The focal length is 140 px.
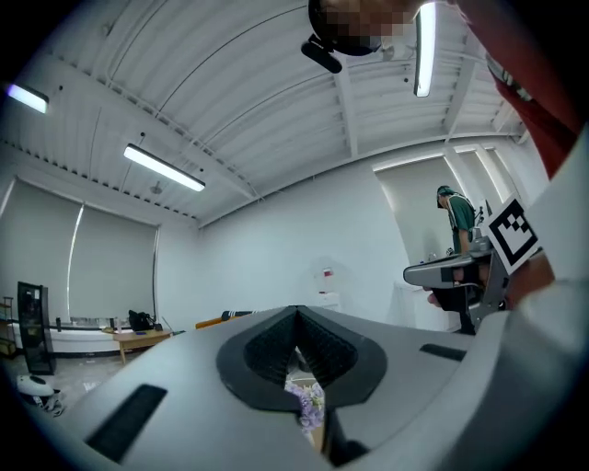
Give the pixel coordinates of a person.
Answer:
(456, 222)

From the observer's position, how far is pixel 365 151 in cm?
156.8

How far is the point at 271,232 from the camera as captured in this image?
1.937 m

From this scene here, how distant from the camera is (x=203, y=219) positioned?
2.480 m

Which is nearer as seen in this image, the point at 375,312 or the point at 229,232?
the point at 375,312

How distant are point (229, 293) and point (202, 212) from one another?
5.560 feet

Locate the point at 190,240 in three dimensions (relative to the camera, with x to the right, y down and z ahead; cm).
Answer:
(-197.2, 6.5, 223.7)

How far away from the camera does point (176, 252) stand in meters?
1.969

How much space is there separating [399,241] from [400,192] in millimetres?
602

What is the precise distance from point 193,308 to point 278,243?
1997 mm

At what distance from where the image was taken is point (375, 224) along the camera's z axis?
1501mm

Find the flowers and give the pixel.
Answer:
[306, 403]

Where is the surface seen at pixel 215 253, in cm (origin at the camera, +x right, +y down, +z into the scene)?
(-141.5, 29.1, 226.1)

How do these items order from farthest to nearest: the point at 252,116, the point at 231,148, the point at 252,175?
1. the point at 252,175
2. the point at 231,148
3. the point at 252,116

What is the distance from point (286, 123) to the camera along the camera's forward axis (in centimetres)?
131.5

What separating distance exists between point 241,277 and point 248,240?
0.579 metres

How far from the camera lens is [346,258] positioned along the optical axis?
1.571 meters

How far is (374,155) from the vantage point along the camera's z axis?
61.51 inches
